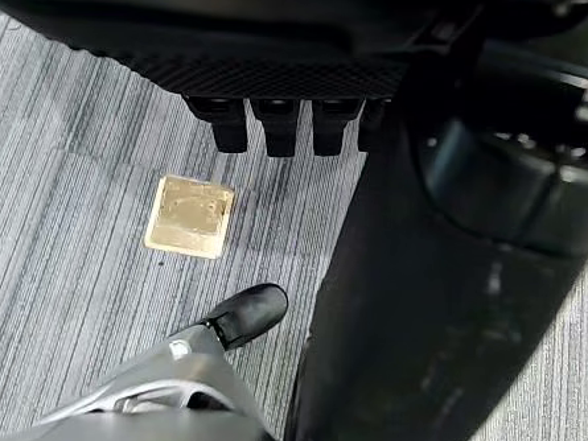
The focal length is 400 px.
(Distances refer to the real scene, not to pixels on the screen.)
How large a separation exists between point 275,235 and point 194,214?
132 mm

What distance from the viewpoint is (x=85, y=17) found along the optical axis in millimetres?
56

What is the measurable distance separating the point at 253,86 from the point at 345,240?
4.0cm

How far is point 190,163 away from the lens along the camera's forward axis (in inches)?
26.06

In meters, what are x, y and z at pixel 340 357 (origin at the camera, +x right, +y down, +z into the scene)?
(0.009, 0.025, 0.074)

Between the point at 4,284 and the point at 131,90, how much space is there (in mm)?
346

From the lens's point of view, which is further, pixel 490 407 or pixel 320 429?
pixel 320 429

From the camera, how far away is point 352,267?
0.069 metres

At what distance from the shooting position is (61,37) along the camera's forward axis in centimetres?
6.2

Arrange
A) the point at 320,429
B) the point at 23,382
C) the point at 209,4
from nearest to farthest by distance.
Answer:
the point at 209,4 → the point at 320,429 → the point at 23,382

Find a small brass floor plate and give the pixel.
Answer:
(190, 217)

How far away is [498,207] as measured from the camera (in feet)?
0.156

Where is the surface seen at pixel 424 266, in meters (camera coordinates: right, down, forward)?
(0.018, 0.006, 0.056)

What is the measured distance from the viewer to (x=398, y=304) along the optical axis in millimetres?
61

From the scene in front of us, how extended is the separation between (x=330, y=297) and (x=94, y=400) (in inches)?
5.13

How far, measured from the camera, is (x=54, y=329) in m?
0.605

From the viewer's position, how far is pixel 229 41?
60 mm

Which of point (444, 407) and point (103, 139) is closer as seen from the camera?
point (444, 407)
